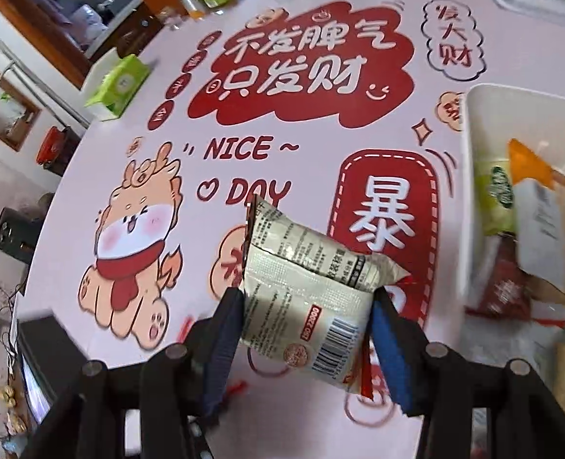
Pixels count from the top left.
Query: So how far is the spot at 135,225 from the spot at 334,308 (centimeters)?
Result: ~33.1 centimeters
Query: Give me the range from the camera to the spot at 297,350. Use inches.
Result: ~4.4 inches
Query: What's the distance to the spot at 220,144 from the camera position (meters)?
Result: ~0.349 meters
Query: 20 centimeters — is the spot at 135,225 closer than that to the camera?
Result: no
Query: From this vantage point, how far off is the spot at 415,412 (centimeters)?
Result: ~6.1 centimeters
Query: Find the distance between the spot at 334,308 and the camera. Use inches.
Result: ~4.2 inches
